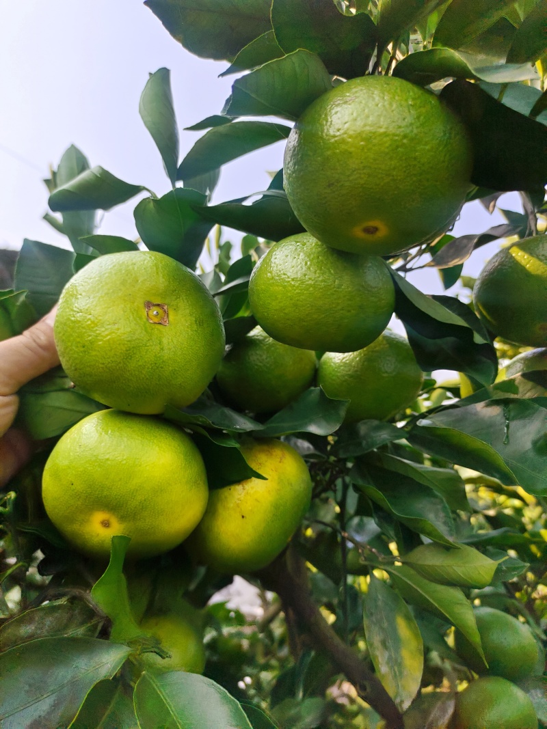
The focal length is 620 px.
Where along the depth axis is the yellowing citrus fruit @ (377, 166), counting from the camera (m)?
It's roughly 0.235 m from the lens.
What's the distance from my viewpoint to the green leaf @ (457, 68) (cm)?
Roughly 23.2 cm from the viewpoint.
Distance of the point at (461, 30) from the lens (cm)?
I'd estimate 24.8 cm.
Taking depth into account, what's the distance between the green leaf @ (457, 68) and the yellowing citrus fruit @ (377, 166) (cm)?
Close to 4.6 cm.
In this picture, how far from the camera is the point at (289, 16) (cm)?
Approximately 23.8 cm.
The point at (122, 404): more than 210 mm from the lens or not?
Yes
